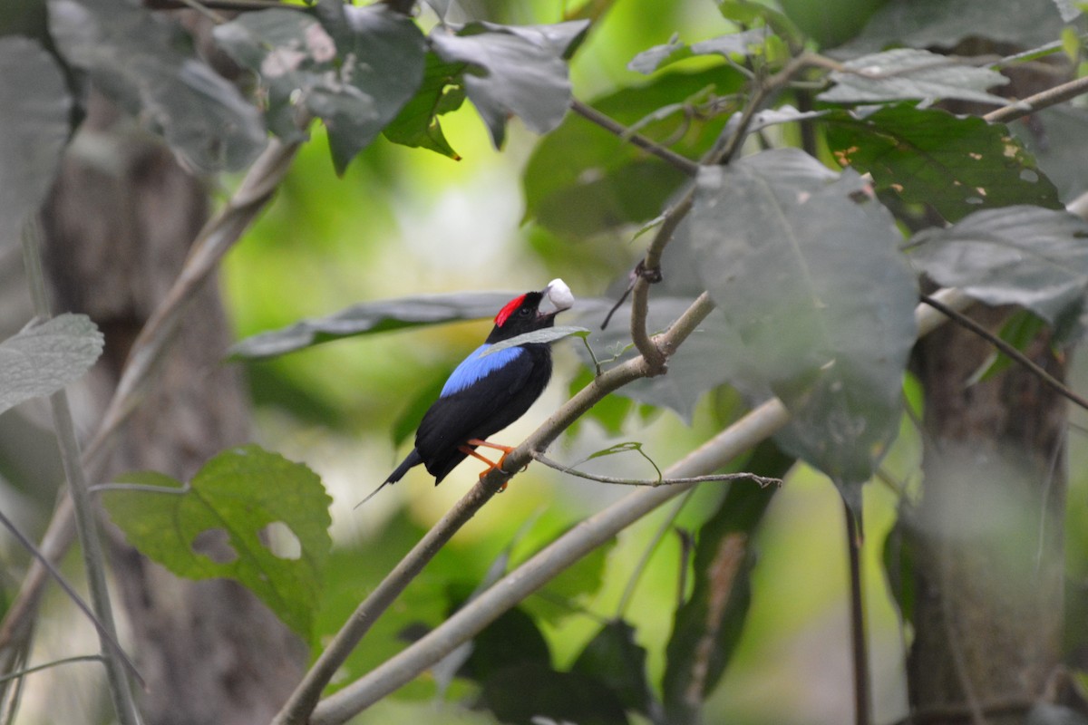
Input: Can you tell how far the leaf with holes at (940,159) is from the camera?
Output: 59.3 centimetres
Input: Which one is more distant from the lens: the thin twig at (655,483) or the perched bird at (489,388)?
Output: The perched bird
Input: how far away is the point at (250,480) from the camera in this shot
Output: 64.5 centimetres
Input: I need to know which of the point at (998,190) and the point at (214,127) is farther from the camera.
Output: The point at (998,190)
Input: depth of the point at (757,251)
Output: 44.9 centimetres
